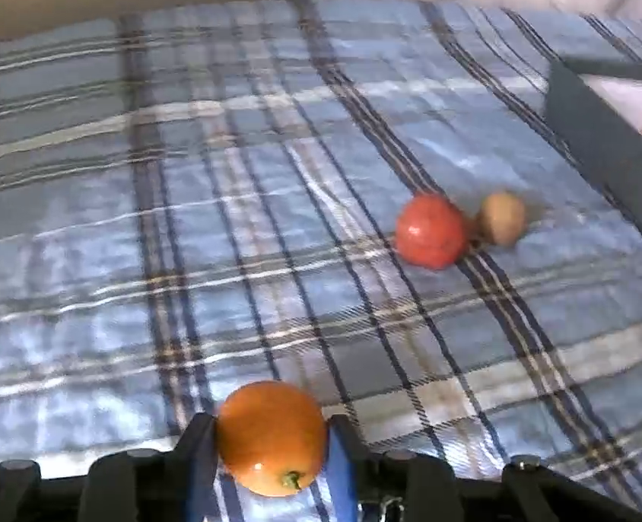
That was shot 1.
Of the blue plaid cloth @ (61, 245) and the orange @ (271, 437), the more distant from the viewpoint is the blue plaid cloth.
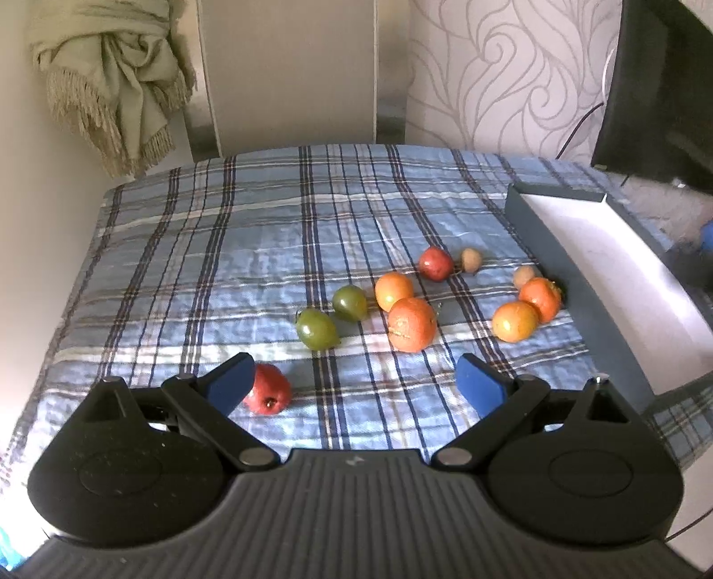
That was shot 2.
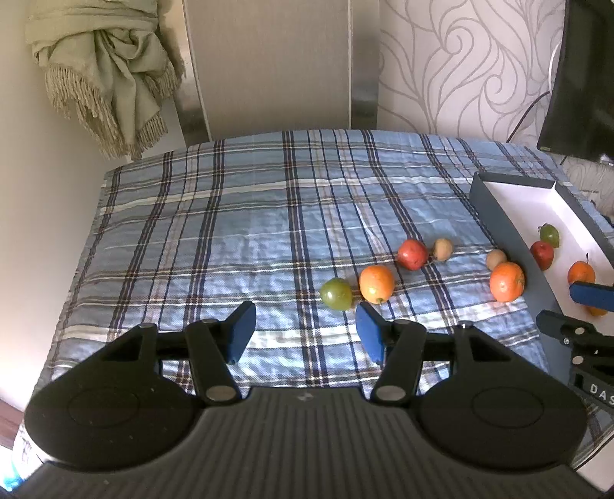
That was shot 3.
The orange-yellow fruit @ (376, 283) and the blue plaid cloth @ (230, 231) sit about 7.0 inches from each other.
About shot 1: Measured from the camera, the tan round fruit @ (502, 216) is 9.3 inches away.
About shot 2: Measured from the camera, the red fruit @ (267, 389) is 7.5 inches away.
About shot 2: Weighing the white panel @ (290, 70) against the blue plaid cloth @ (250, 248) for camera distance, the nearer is the blue plaid cloth.
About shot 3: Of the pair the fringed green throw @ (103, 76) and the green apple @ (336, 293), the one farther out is the fringed green throw.
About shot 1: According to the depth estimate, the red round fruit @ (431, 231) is 8.6 inches from the camera.
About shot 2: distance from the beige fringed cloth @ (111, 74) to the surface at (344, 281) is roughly 17.2 inches
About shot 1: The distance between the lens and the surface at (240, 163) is 11.2 inches.
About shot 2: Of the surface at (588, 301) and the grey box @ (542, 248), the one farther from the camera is the grey box @ (542, 248).
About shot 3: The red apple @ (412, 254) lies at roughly 10.1 inches from the camera.
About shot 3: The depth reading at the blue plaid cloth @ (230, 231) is 12.7 inches.
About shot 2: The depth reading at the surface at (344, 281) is 11.7 inches.
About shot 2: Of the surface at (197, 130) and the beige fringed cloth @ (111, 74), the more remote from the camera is the surface at (197, 130).
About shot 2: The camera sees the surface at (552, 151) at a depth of 25.2 inches.
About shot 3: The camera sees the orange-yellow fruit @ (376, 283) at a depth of 9.3 inches.
